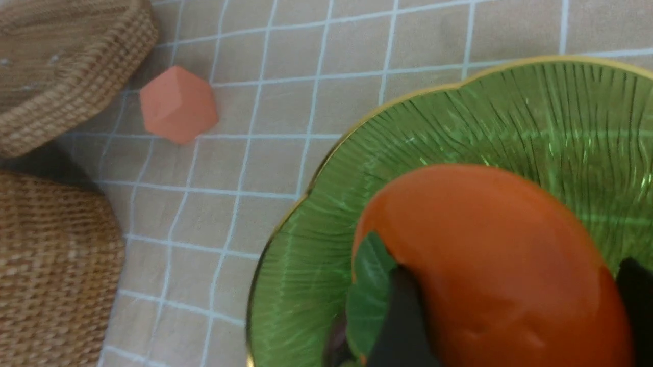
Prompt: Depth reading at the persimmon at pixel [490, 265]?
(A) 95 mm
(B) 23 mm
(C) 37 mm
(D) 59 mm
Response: A

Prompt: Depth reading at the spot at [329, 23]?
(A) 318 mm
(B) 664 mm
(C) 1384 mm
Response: A

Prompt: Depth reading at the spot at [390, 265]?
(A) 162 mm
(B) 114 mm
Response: B

